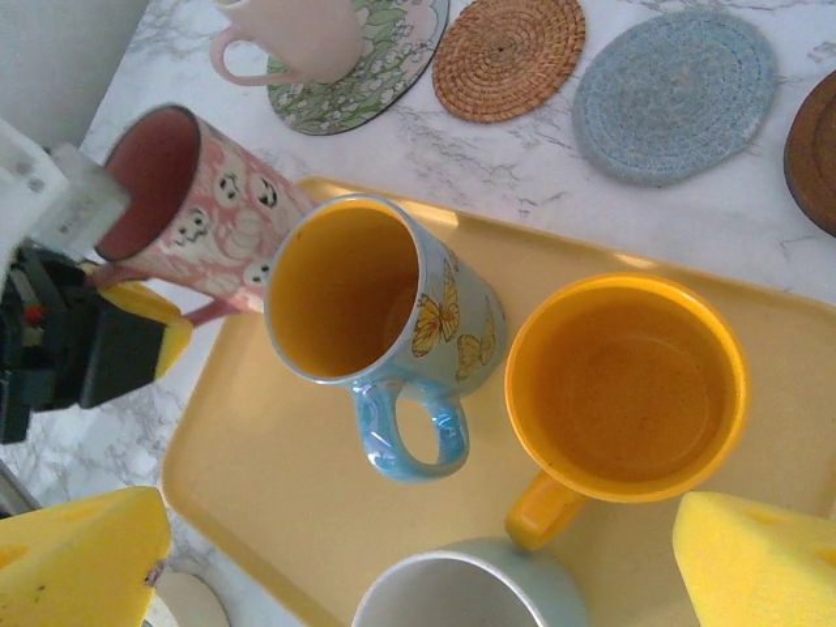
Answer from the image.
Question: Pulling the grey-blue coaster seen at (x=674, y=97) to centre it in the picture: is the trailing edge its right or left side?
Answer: Right.

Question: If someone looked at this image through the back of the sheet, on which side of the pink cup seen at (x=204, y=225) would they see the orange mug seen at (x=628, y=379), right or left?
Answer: Left.

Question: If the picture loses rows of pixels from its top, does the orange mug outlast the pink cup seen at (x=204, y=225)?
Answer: Yes.

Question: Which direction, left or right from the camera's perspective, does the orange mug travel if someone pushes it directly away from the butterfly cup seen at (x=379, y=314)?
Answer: Right.

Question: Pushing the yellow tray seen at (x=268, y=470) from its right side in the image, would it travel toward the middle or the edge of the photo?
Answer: The edge.

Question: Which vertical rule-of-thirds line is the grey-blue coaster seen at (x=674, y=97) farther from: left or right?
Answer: Left.

